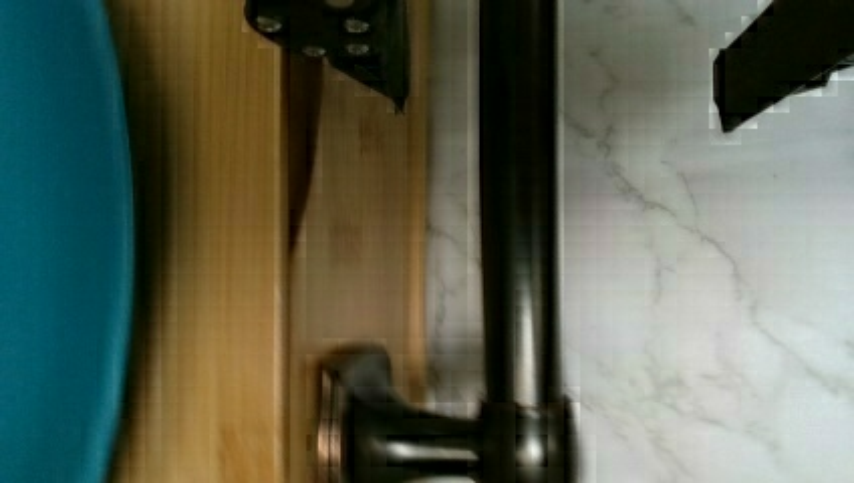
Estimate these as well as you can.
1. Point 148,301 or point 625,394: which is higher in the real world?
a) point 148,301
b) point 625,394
a
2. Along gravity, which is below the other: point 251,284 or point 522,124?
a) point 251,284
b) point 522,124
b
